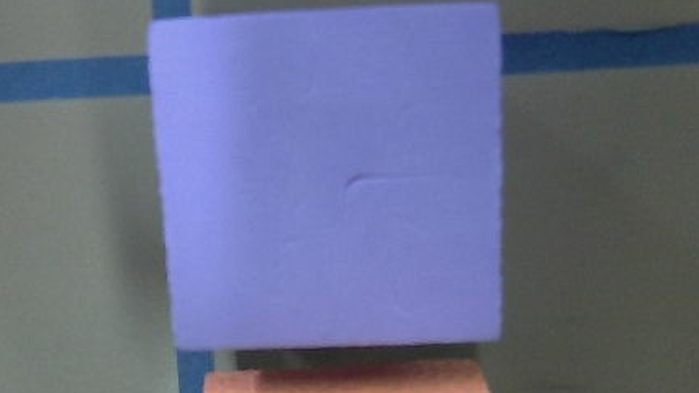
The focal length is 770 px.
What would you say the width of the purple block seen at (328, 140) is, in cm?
roughly 6.0 cm
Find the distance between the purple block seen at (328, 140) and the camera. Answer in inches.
roughly 5.3 in
